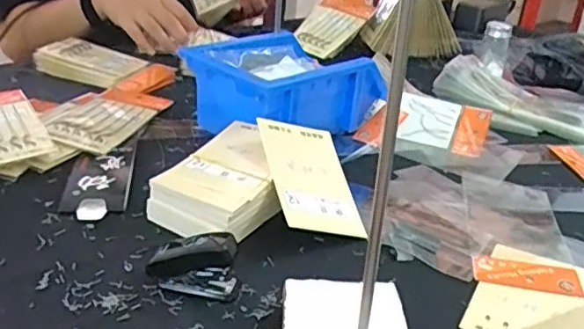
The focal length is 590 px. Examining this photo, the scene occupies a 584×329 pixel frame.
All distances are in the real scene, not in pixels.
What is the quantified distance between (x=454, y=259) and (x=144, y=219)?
0.749 feet

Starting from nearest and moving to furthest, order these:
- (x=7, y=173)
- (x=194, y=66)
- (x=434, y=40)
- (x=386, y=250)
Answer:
(x=386, y=250) < (x=7, y=173) < (x=194, y=66) < (x=434, y=40)

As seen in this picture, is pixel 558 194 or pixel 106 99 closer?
pixel 558 194

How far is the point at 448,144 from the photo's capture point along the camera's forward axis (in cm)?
59.3

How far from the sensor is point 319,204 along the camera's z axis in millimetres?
432

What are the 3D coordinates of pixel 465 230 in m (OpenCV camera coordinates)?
(0.133, 0.051, 0.448)

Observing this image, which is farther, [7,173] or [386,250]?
[7,173]

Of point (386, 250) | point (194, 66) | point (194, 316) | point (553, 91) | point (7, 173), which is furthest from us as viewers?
point (553, 91)

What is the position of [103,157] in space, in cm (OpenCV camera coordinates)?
(-16.1, -0.6, 50.2)

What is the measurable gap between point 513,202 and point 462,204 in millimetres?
51

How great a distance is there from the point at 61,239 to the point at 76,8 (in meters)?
0.553

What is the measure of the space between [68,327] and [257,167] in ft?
0.576

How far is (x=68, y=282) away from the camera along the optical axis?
367 millimetres

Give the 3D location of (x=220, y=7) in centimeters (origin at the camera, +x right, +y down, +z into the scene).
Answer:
(-11.5, -25.1, 93.7)

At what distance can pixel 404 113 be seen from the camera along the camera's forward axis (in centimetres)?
62.0

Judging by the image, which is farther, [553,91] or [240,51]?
[553,91]

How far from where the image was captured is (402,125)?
2.010 feet

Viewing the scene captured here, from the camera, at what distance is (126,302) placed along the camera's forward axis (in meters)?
0.354

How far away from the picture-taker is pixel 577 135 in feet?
2.090

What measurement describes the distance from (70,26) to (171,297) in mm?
664

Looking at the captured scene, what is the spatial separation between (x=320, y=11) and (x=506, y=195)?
48.2cm

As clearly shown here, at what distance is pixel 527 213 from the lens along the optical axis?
487 mm

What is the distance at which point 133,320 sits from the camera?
342 millimetres
